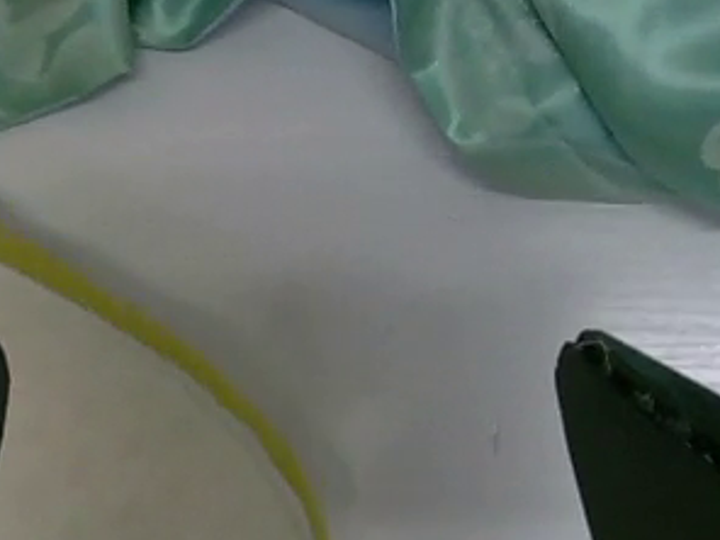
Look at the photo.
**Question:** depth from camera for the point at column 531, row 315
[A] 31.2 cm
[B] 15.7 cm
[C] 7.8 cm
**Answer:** [A]

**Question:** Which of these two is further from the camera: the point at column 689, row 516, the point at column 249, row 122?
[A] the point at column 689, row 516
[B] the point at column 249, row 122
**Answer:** [B]

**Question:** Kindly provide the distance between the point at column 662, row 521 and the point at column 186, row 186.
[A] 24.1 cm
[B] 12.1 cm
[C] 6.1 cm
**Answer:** [A]

